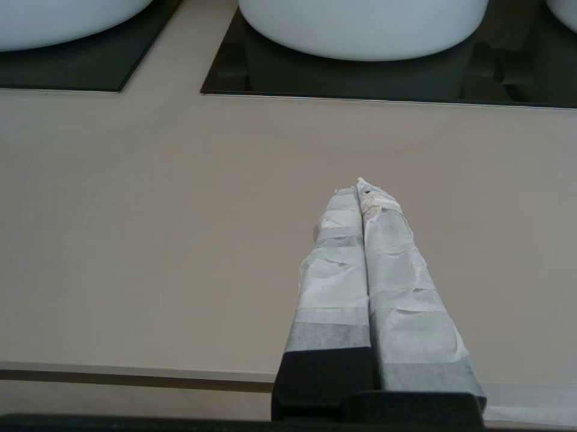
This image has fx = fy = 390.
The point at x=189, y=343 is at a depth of 241 mm.
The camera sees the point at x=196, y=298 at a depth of 260 mm.
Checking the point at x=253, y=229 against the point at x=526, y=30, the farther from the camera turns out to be the point at x=526, y=30.
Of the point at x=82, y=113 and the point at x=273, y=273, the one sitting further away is the point at x=82, y=113.
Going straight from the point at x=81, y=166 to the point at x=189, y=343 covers 196 mm.
